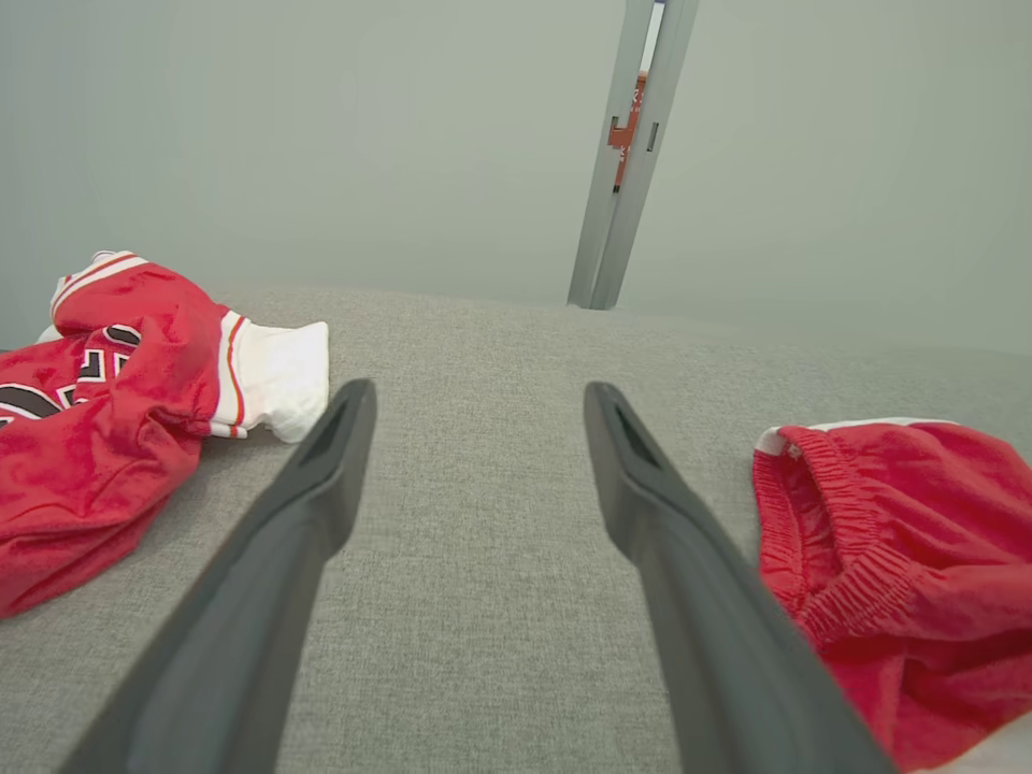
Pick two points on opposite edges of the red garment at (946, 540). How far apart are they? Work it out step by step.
Actual size ≈ 12.2 cm
Edges: (894, 420), (1022, 714)
Size in pixels = √((1022 - 894)² + (714 - 420)²) = 321 px
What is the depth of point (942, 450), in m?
0.23
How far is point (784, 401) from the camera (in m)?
0.35
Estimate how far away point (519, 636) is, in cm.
20.0
